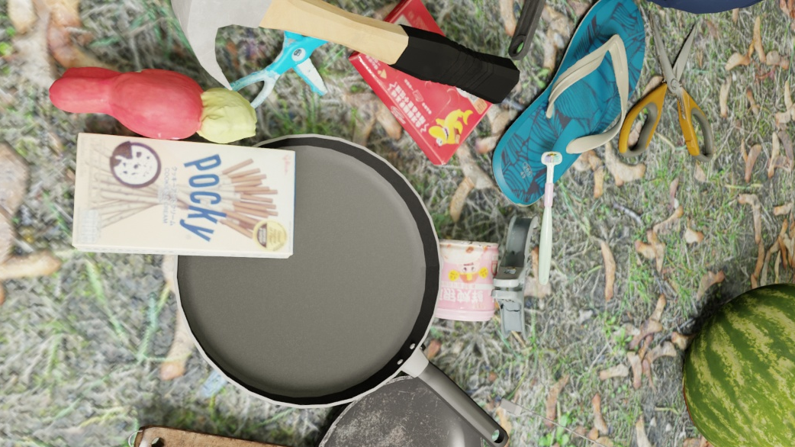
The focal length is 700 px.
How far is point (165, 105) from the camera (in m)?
0.471
